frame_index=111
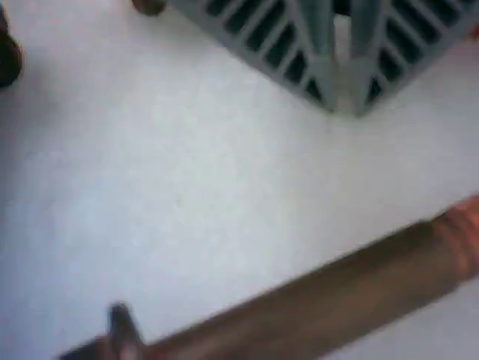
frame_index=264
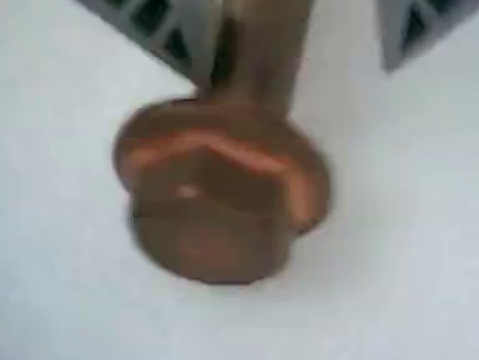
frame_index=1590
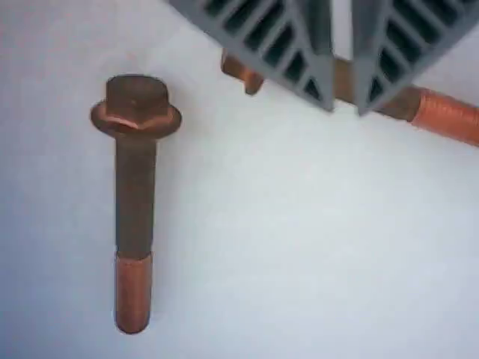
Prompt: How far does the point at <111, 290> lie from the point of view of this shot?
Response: 17.6 centimeters

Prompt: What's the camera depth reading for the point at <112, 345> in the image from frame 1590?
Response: 16.4 centimeters

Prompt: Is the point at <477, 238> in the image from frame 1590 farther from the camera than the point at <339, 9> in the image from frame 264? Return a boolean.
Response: true

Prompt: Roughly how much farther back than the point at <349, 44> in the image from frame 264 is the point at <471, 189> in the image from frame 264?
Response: 2.1 centimeters

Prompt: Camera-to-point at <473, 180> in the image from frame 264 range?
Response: 15.8 centimeters

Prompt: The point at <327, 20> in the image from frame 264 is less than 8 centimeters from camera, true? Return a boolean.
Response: false

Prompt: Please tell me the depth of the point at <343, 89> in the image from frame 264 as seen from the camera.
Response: 14.2 centimeters

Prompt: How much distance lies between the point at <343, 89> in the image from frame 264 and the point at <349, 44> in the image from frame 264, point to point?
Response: 1.1 centimeters

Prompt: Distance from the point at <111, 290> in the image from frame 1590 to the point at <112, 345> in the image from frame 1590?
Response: 2.6 centimeters

